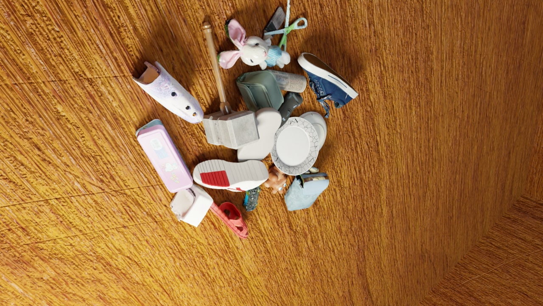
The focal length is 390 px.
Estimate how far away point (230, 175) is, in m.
1.129
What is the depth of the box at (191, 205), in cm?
110.0
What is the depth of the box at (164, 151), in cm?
104.0
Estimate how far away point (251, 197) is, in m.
1.280
